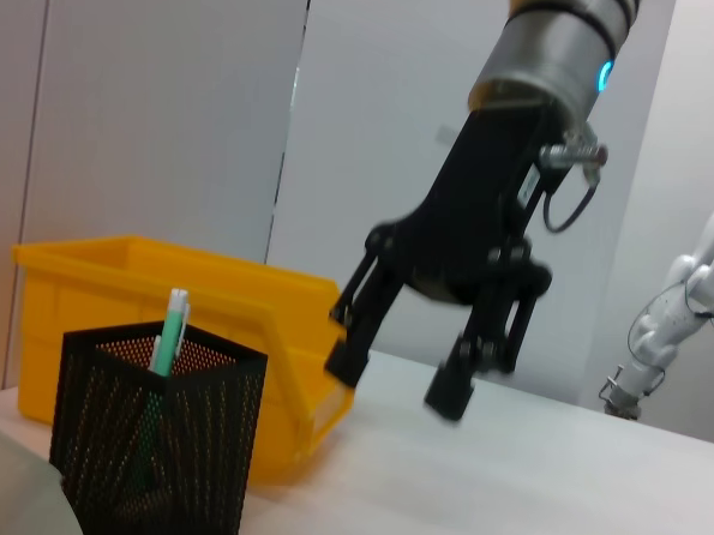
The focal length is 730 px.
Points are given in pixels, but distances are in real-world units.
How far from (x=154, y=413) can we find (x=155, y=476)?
0.03 metres

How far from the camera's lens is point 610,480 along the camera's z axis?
0.59 m

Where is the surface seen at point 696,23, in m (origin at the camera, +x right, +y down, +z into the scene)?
(0.975, -0.703, 2.146)

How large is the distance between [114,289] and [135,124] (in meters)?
0.21

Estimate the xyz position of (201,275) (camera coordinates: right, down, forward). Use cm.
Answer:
(-12.4, 0.6, 57.9)

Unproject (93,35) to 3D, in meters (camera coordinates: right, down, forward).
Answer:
(-0.197, -0.174, 0.552)

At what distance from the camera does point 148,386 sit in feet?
1.04

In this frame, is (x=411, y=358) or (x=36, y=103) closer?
(x=36, y=103)

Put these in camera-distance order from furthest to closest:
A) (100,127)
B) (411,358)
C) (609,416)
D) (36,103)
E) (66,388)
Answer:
(411,358)
(609,416)
(100,127)
(36,103)
(66,388)

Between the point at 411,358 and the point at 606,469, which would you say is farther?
the point at 411,358

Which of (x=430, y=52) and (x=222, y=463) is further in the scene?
(x=430, y=52)

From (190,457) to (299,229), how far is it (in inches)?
22.30

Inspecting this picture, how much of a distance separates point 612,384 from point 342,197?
4.469ft

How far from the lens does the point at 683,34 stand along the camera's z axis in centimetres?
216.1

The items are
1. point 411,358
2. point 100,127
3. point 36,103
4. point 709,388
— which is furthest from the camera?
point 709,388

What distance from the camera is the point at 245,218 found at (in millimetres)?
837

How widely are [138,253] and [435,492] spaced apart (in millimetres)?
297

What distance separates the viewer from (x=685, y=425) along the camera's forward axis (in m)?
2.13

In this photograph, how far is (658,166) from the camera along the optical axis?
2235 mm

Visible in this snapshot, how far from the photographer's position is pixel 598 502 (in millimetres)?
540

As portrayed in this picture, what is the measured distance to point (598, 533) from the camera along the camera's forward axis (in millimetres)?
490

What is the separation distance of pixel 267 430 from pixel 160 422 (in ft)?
0.46

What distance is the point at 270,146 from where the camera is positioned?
2.806ft
